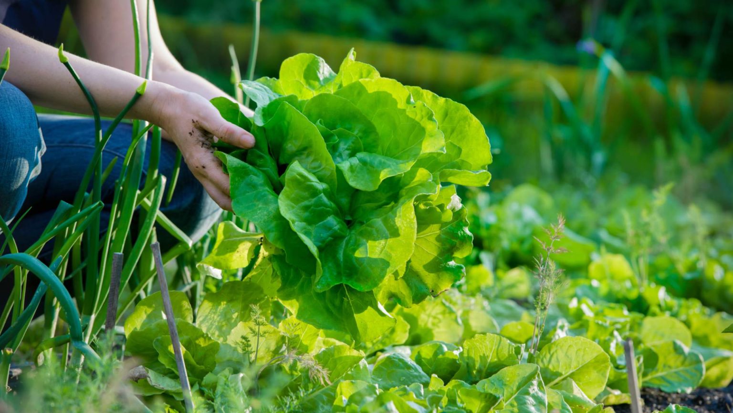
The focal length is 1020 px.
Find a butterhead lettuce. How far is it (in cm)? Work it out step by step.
Location: (353, 191)
Edge pixels: (314, 55), (391, 325)
Apparent size = √((391 - 314)² + (325 - 55)²) = 281 px
Physical size ≈ 30.9 cm
Distance = focal length · physical size / apparent size = 1020 · 30.9 / 281 = 112.2 cm
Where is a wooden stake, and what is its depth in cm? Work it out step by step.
Location: (113, 291)
Edge pixels: (109, 333), (119, 252)
Apparent size = √((119 - 109)² + (333 - 252)²) = 82 px
Physical size ≈ 8.5 cm
Distance = focal length · physical size / apparent size = 1020 · 8.5 / 82 = 105.7 cm
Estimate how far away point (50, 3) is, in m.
1.472
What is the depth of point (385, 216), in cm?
108.7
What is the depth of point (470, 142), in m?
1.156
